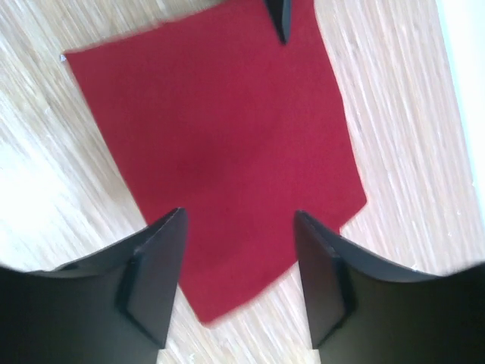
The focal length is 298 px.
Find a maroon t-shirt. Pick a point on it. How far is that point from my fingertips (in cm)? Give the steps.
Where the fingertips would meet: pixel (238, 217), depth ≈ 14.9 cm
Maroon t-shirt: pixel (221, 129), depth ≈ 24.9 cm
Ahead = object depth − fingertip depth = 24.9 − 14.9 = 10.0 cm
Right of the fingertips ≈ -1.6 cm
Down from the fingertips ≈ -6.2 cm
Total distance = √(ahead² + right² + down²) = √(10.0² + (-1.6)² + (-6.2)²) = 11.9 cm
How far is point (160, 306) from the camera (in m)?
0.104
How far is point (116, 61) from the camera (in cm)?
21.4
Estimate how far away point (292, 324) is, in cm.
32.2
